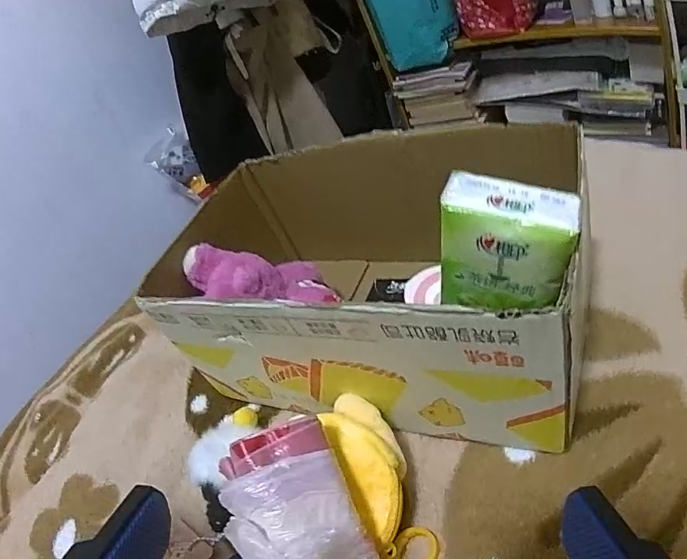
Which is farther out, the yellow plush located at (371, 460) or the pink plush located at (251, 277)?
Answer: The pink plush.
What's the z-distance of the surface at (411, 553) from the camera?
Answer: 20.7 centimeters.
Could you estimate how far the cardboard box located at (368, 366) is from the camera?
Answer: 22.3 centimeters.
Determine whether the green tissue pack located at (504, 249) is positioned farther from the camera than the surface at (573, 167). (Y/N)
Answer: N.
